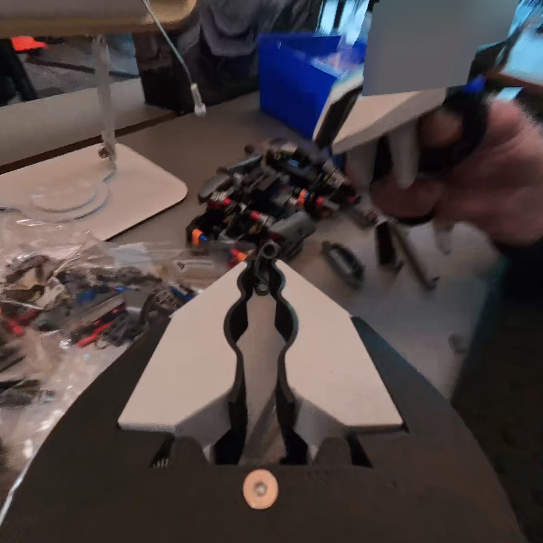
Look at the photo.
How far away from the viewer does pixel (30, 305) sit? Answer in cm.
21.9

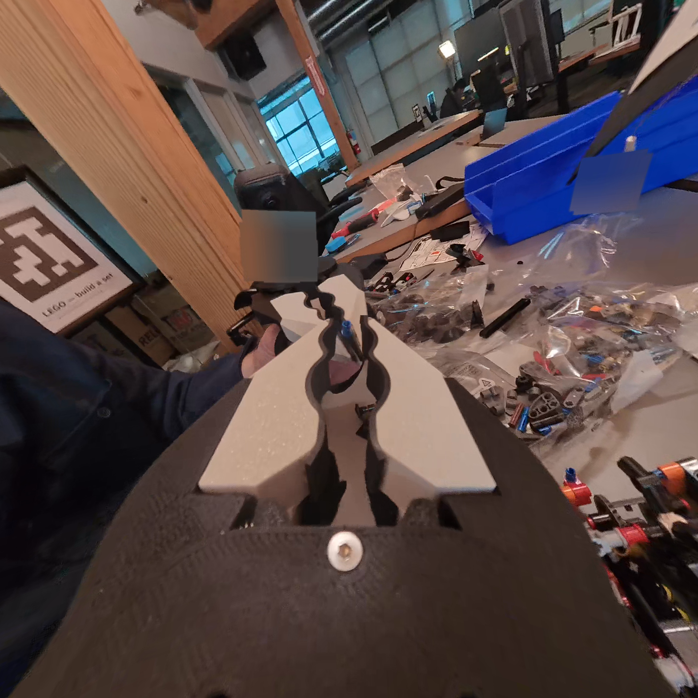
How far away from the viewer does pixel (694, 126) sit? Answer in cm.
35.2

